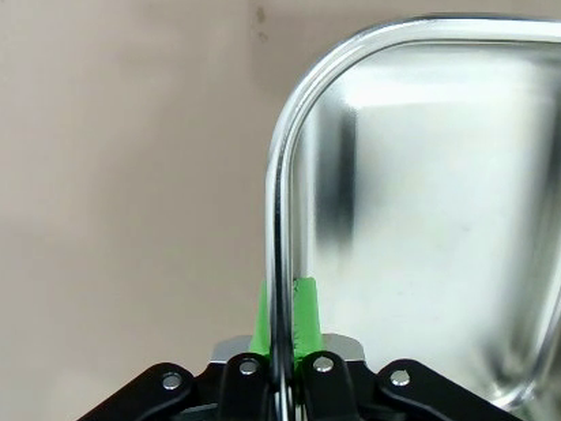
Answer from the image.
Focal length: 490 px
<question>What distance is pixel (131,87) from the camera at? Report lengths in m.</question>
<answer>0.312m</answer>
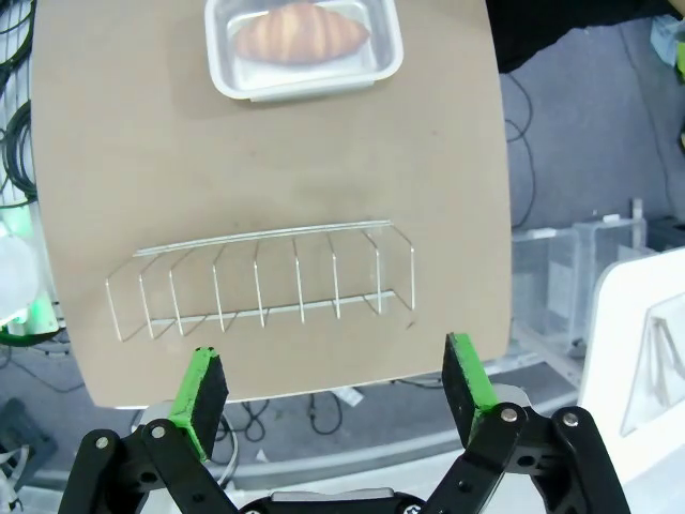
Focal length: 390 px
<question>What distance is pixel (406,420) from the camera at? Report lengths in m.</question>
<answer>1.585m</answer>
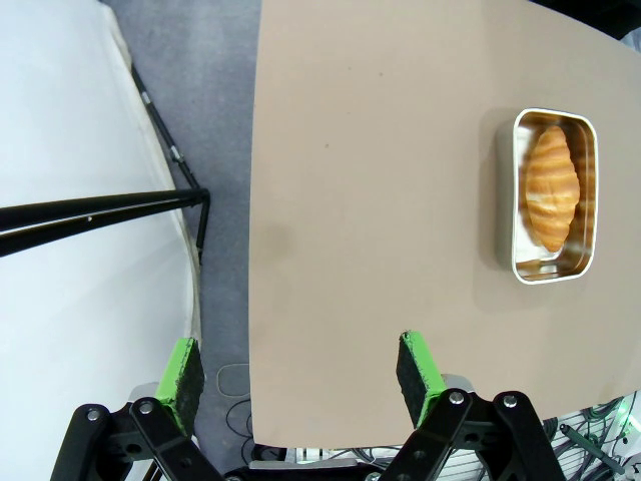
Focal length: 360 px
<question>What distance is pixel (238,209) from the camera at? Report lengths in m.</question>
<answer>1.210m</answer>
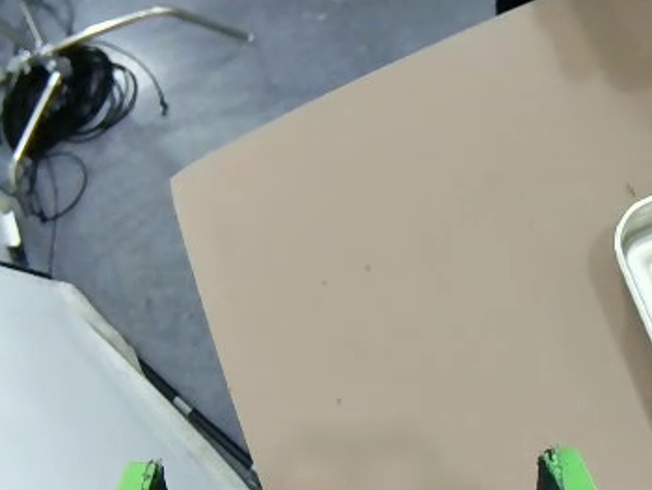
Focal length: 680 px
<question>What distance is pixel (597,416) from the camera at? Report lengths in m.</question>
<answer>0.396m</answer>
